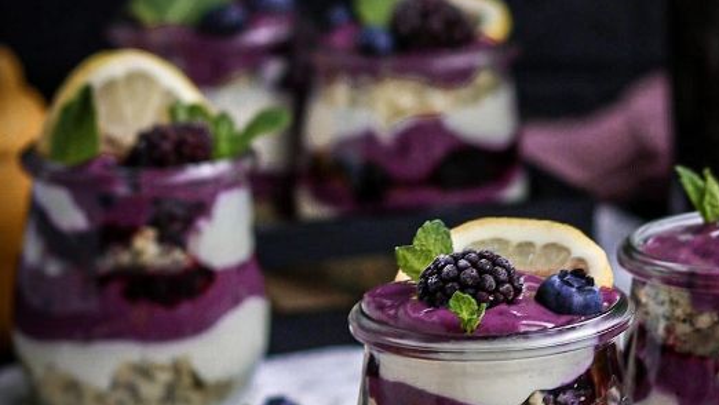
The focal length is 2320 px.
[request] From end to end, how long is the frosted blackberry at column 470, row 278?
[reply] 0.025 meters
[request] Quick one: the frosted blackberry at column 470, row 278 or the mint sprig at column 229, row 128, which is farther out from the camera?
[reply] the mint sprig
